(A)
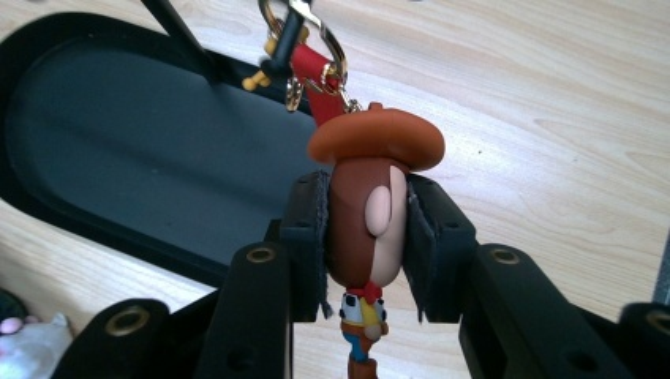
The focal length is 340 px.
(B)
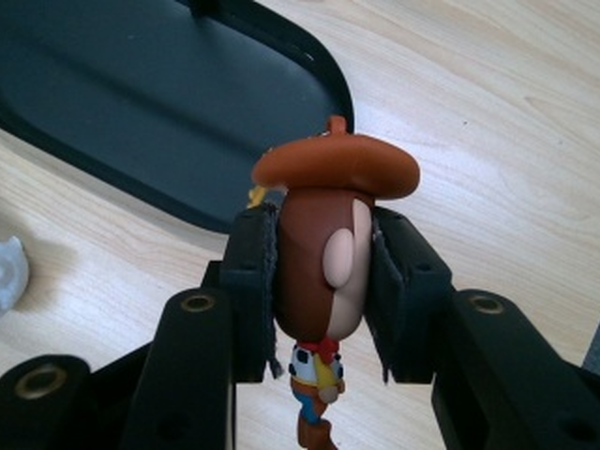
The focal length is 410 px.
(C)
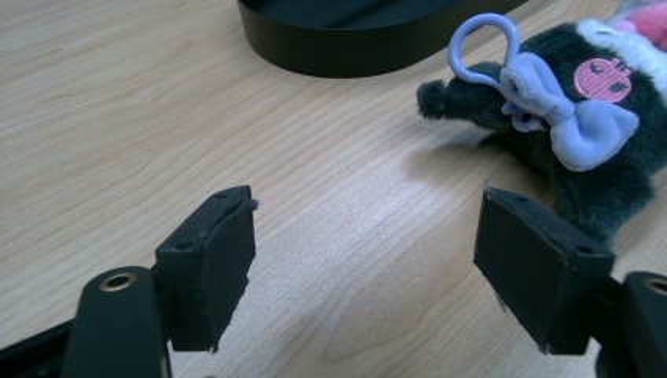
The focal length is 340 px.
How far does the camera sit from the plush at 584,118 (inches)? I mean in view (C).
5 inches.
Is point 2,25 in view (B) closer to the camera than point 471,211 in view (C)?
No.
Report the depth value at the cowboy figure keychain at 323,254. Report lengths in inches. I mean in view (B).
3 inches.
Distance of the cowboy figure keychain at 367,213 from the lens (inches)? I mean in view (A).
3 inches.
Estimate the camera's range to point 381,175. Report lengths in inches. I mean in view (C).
6 inches.
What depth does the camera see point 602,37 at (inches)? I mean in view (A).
11 inches.
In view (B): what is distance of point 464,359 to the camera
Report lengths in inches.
3 inches.
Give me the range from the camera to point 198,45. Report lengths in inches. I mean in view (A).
9 inches.
